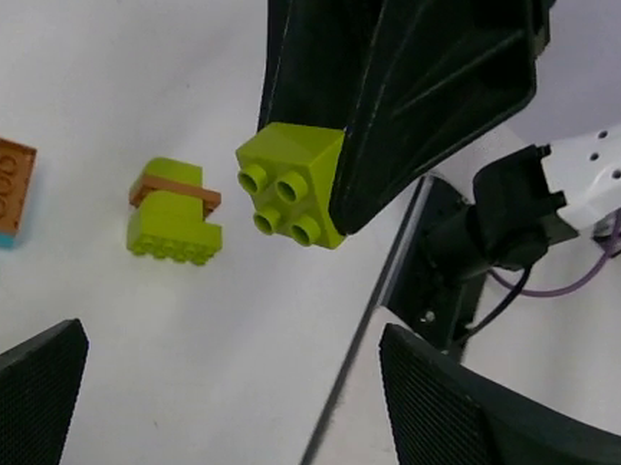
Operator: which way to nudge the arm for the orange-brown lego at [6, 164], left or right
(a) left
(b) right
Robot: (a)
Operator: How far does the lime green lego at [288, 162] sit to either side of the jaws? Give it in mm.
Robot: right 16 mm
Operator: How far does the hand have to reach forward to get level with the lime green lego at [288, 162]?
(a) 48 mm
(b) 6 mm
(c) 24 mm
(d) 12 mm
Robot: (a)
Operator: In the approach direction, what's the distance between the fingertips and the orange-brown lego at [6, 164]?
(a) 434 mm
(b) 942 mm
(c) 200 mm
(d) 92 mm
Robot: (c)
